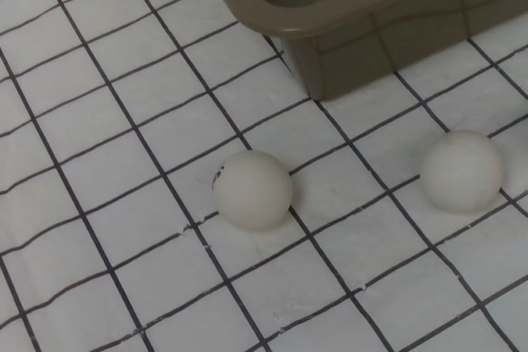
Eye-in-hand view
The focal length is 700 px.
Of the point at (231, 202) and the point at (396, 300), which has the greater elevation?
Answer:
point at (231, 202)
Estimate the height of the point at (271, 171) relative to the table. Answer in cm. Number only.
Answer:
3.2
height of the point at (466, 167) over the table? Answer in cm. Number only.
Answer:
3.0
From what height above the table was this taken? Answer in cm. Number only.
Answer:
30.8
